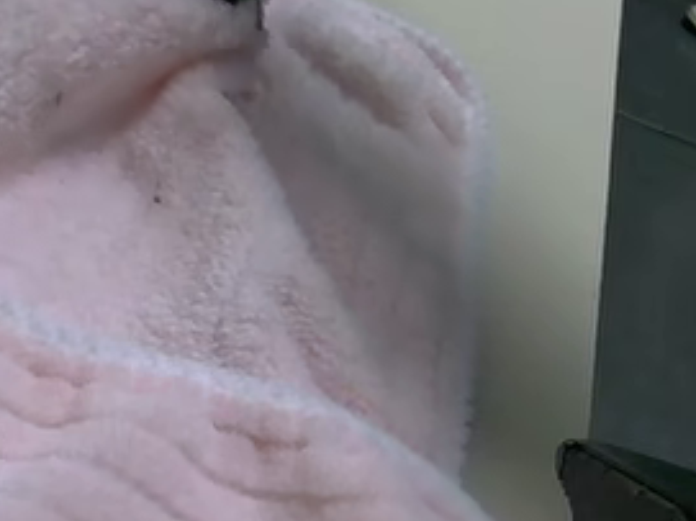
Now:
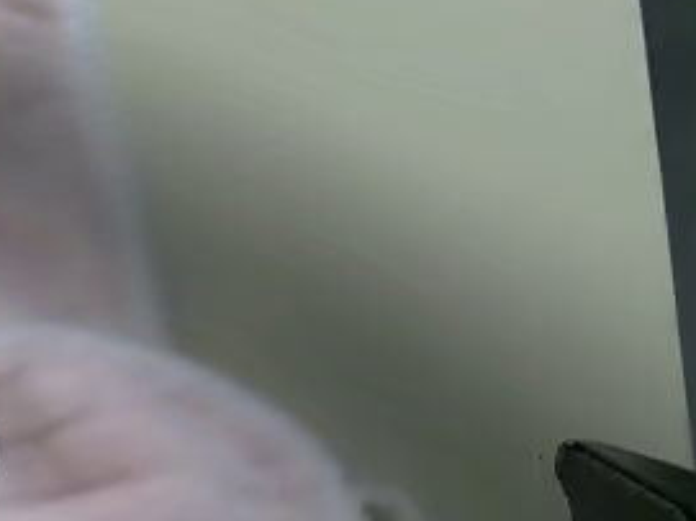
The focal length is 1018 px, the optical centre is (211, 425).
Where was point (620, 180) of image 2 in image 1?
[583, 209]
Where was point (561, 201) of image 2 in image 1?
[534, 211]
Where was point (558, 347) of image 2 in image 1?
[512, 315]
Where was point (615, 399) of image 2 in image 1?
[549, 362]
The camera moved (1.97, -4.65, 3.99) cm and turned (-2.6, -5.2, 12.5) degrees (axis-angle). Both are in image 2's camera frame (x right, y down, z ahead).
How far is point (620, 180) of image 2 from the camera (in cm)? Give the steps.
In image 1: (583, 209)
Lens distortion: small
Without the rotation = (583, 209) rotated by (2.6, 5.2, -12.5) degrees = (632, 62)
Disparity in y = 62 - 180 = -118 px
Pixels from centre = 62 - 425 = -363 px
Depth = (focal length · move down - pixels from centre · move ahead) / disparity = (1018 · (-4.65) - (-363) · 3.99) / (-118) = (-4733.7 - (-1448.37)) / (-118) = -3285.33 / (-118) = 27.8 cm
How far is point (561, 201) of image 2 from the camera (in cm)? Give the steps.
In image 1: (534, 211)
Lens distortion: small
Without the rotation = (534, 211) rotated by (2.6, 5.2, -12.5) degrees = (581, 77)
Disparity in y = 77 - 201 = -124 px
Pixels from centre = 77 - 425 = -348 px
Depth = (focal length · move down - pixels from centre · move ahead) / disparity = (1018 · (-4.65) - (-348) · 3.99) / (-124) = (-4733.7 - (-1388.52)) / (-124) = -3345.18 / (-124) = 27.0 cm
